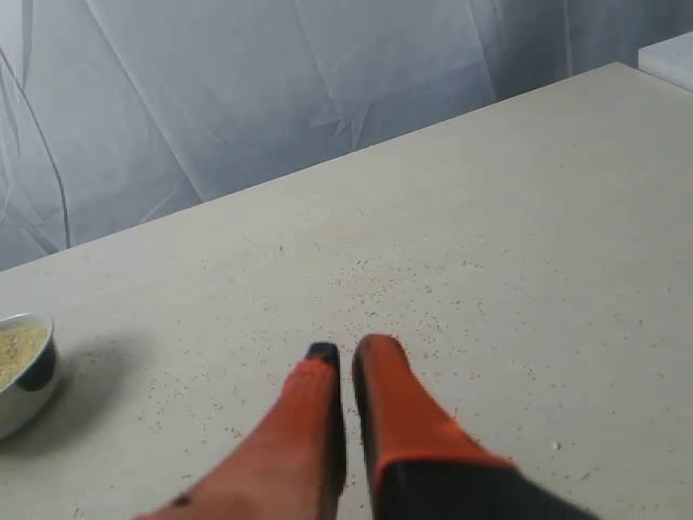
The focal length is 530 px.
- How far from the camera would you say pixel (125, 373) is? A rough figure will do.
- Approx. 447 millimetres
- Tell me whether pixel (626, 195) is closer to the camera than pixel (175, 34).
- Yes
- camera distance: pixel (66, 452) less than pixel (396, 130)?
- Yes
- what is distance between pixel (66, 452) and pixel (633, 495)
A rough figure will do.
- Approx. 366 millimetres
